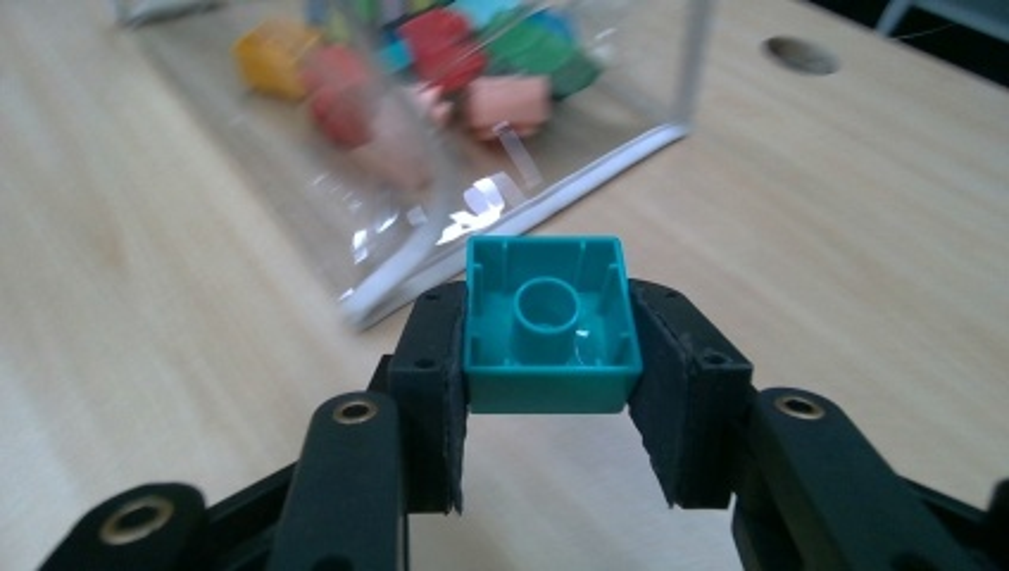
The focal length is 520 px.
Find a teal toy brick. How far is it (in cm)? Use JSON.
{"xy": [550, 353], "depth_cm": 8.7}
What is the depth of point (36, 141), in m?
0.22
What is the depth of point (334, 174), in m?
0.23
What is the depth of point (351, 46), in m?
0.25
